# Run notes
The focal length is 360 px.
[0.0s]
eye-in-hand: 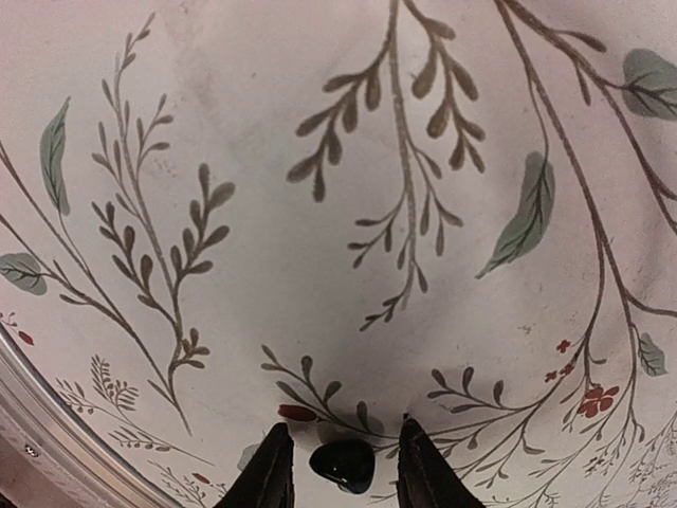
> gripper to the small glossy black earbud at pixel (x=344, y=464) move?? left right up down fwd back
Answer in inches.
0.0 in left / 0.2 in down / 0.3 in back.
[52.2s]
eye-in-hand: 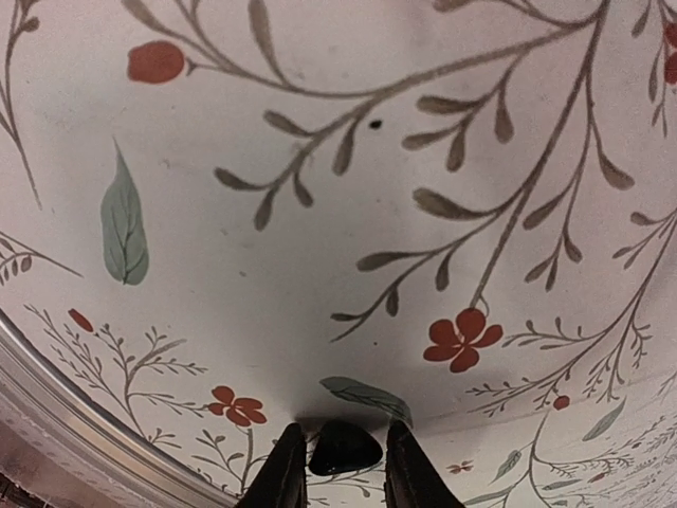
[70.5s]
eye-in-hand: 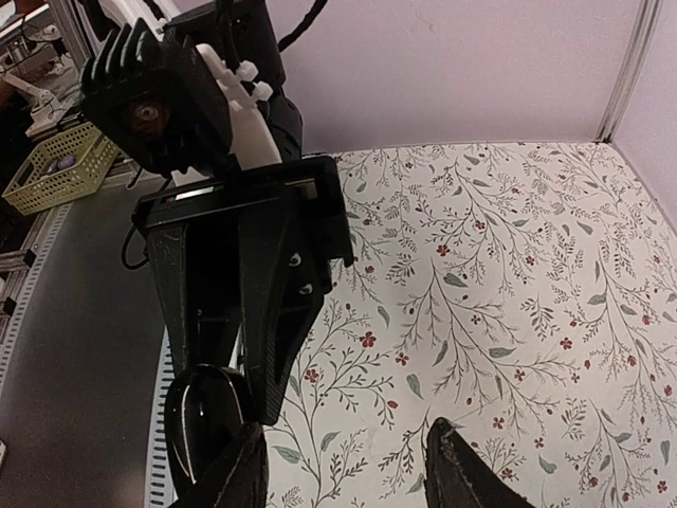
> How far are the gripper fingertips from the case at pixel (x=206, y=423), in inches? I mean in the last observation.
1.6 in.
